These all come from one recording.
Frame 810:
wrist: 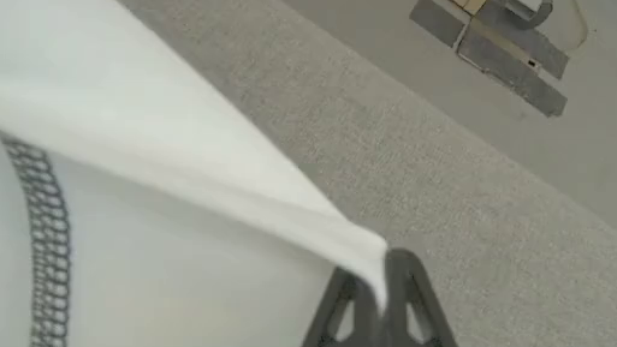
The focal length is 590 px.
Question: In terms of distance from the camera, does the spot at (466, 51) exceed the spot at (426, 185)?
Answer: yes

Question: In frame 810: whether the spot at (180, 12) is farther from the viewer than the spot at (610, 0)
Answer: no

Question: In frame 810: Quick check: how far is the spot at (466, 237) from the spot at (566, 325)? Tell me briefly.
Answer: About 0.069 meters.

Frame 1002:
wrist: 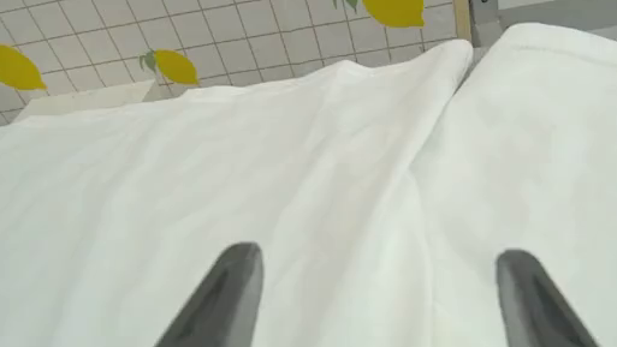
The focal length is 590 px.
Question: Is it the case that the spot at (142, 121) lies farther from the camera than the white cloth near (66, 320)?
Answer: yes

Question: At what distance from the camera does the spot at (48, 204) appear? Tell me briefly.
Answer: Depth: 0.290 meters.

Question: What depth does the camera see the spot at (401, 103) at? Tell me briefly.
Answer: It's roughly 0.281 meters from the lens.

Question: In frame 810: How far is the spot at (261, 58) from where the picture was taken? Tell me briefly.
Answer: 0.292 meters from the camera.

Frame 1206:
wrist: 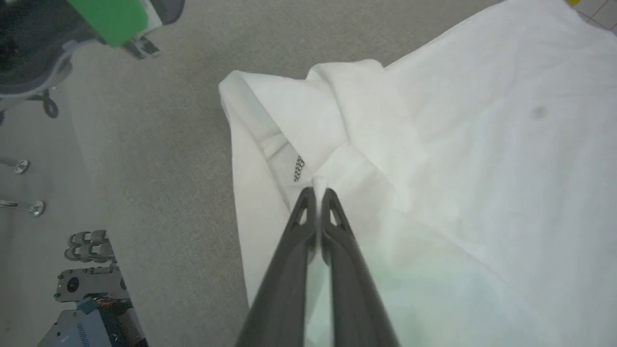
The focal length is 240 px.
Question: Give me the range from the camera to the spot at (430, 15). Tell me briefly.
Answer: It's about 0.189 meters away.

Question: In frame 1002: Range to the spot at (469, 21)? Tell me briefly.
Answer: Looks like 0.820 meters.

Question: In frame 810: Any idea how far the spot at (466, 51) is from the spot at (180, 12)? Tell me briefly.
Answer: approx 0.597 meters

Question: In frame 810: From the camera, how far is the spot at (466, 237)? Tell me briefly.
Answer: The camera is 0.283 meters from the spot at (466, 237).

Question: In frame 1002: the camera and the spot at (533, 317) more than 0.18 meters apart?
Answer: no

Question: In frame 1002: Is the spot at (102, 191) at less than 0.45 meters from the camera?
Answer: yes

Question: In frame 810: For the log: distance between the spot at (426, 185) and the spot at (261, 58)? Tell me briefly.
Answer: Roughly 0.102 meters.

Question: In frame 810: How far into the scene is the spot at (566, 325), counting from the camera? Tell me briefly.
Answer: It's 0.282 meters away.

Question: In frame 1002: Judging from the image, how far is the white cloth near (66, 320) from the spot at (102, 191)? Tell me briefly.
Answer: Just about 0.087 meters.

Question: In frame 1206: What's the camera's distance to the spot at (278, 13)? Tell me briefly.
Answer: It's about 0.215 meters away.

